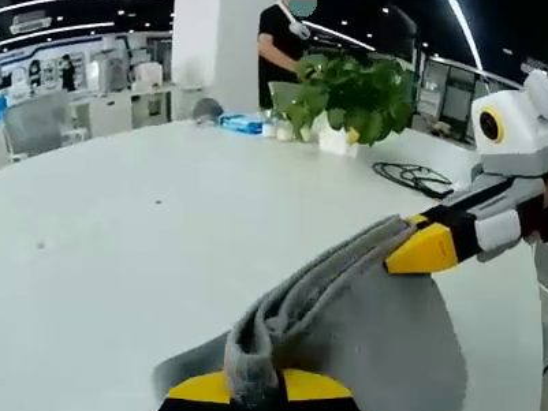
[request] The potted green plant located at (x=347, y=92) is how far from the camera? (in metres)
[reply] Looks like 0.667 m.
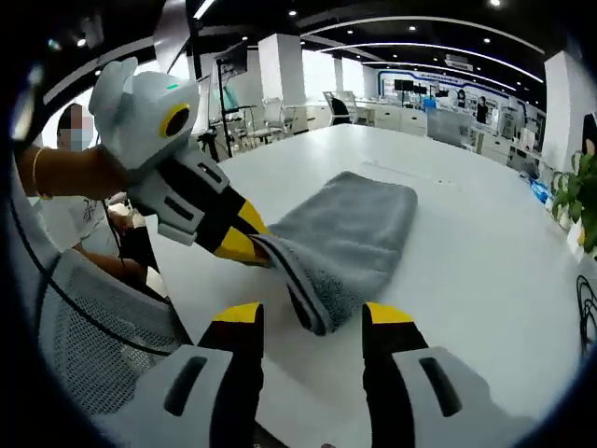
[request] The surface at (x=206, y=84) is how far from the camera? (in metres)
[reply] Looks like 0.570 m.
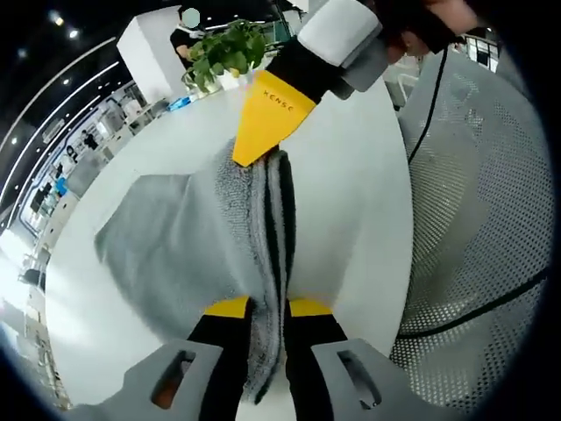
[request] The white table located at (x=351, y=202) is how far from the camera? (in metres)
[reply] Looks like 0.171 m.
